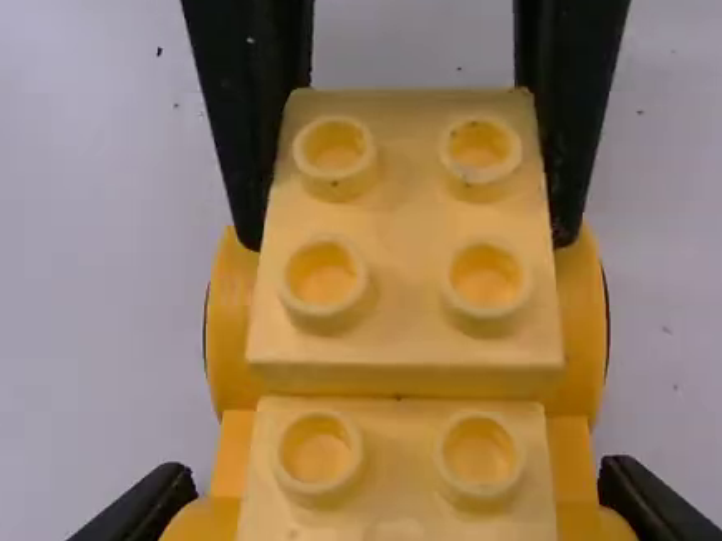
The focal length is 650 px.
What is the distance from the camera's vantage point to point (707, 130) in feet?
0.48

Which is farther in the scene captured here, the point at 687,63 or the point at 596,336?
the point at 687,63

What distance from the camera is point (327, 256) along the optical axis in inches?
2.87

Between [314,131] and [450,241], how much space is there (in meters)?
0.02

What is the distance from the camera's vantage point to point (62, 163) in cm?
15.5

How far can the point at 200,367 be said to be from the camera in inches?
4.77

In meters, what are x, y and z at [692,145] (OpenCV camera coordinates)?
(0.077, -0.029, 0.145)

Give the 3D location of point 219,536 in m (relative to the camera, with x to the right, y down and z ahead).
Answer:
(-0.016, 0.030, 0.074)

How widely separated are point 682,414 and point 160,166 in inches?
4.75

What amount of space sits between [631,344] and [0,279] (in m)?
0.12

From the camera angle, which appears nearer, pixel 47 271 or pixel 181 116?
pixel 47 271

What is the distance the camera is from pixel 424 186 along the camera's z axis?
0.08m

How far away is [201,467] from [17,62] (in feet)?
0.43

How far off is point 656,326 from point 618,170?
0.04 m

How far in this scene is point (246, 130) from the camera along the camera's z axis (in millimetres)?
75

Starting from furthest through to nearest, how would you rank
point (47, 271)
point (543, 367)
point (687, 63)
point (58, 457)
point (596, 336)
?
point (687, 63) > point (47, 271) > point (58, 457) > point (596, 336) > point (543, 367)

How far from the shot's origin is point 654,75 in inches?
6.28

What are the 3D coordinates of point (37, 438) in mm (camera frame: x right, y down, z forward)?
(-56, 29, 116)

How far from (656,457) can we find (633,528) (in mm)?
32

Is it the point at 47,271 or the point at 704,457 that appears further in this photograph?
the point at 47,271

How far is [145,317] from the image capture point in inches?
5.05

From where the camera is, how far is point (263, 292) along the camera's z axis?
0.238 ft

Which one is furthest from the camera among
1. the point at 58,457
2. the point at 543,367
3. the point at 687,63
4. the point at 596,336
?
the point at 687,63
